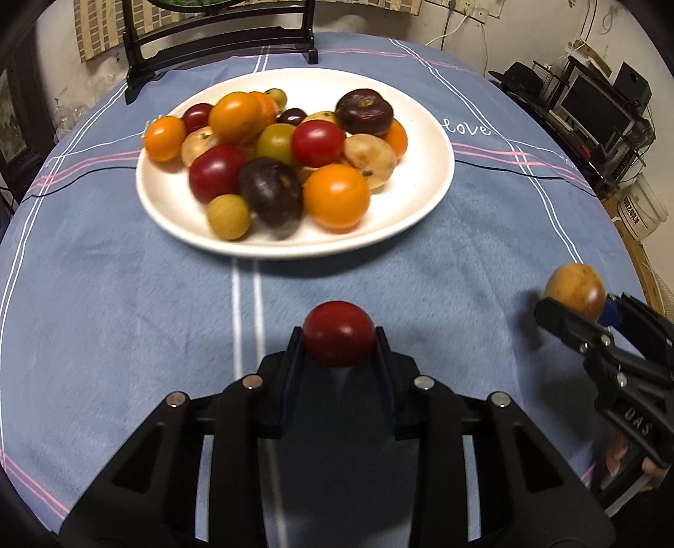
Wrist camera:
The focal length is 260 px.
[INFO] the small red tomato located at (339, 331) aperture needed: 0.032 meters
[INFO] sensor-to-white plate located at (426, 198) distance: 0.150 meters
